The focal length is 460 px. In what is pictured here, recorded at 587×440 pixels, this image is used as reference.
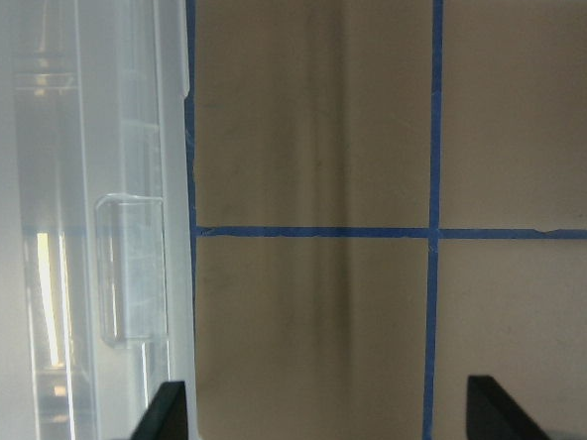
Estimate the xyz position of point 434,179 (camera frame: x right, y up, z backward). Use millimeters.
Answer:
(139, 39, -450)

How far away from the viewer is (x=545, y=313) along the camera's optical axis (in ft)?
1.519

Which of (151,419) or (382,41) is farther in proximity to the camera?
(382,41)

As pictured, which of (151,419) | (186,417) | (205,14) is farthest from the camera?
(205,14)

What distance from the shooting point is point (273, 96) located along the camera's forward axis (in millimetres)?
439

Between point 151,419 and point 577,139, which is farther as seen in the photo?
point 577,139

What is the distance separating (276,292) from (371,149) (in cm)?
16.8

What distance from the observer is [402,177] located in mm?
449

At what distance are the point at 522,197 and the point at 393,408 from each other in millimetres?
248

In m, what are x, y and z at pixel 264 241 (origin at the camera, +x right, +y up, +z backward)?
(-0.028, -0.021, -0.446)

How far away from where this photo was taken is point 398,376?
0.460 metres

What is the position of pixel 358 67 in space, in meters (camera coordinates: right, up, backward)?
(0.063, 0.147, -0.441)

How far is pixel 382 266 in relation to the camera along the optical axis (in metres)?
0.453

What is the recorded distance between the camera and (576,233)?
460 mm

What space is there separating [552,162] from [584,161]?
0.033 meters

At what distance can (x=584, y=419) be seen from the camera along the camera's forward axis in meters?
0.471

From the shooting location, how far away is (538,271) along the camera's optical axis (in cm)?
46.0

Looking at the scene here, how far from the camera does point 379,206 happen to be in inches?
17.69

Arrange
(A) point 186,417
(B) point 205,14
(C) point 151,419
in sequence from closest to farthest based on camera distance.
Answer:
(C) point 151,419 < (A) point 186,417 < (B) point 205,14

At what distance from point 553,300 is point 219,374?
1.126 ft

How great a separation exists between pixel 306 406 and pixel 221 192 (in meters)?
0.229

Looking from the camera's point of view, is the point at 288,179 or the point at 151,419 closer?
the point at 151,419

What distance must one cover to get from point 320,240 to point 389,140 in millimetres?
118
